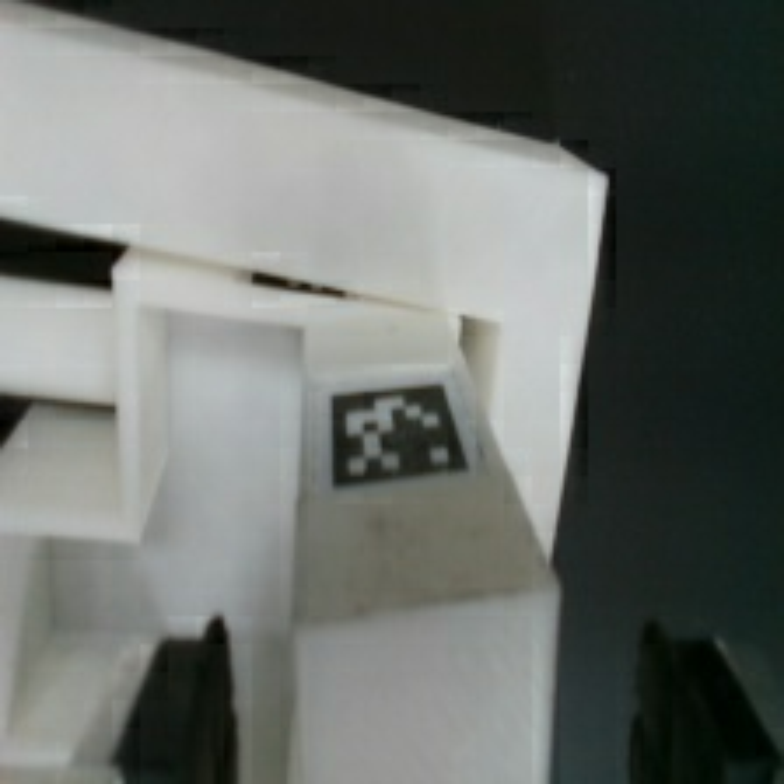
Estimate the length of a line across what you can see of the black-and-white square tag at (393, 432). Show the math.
True size: about 1.9 cm
Opposite edges: (332, 441), (454, 425)
Apparent size = sqrt((454 - 332)^2 + (441 - 425)^2) = 123 px
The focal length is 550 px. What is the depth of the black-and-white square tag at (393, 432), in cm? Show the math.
Depth = focal length * true size / apparent size = 550 * 1.9 / 123 = 8.5 cm
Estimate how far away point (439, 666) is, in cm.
6.1
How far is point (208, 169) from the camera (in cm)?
10.5
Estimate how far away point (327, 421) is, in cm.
8.9
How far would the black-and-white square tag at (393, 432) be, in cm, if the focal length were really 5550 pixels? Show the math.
Depth = focal length * true size / apparent size = 5550 * 1.9 / 123 = 85.7 cm
